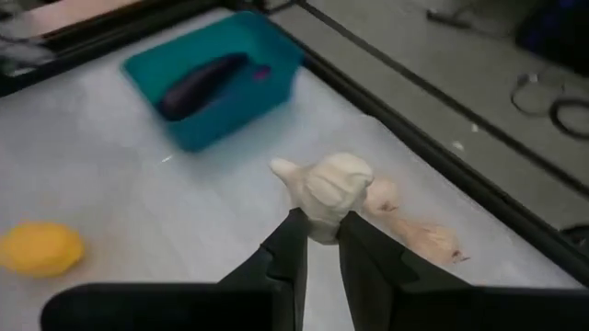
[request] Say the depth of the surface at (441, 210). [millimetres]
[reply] 330
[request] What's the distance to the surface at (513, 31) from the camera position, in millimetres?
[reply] 2037
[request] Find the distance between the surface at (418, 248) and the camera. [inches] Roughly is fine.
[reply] 11
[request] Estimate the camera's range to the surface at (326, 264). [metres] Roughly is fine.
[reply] 0.29
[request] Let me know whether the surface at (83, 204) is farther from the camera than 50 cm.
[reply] No
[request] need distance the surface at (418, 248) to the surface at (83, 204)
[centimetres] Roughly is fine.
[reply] 34
